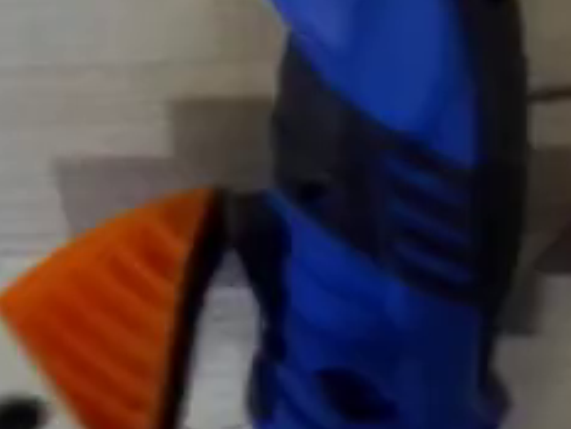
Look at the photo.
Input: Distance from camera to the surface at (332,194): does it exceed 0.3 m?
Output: no
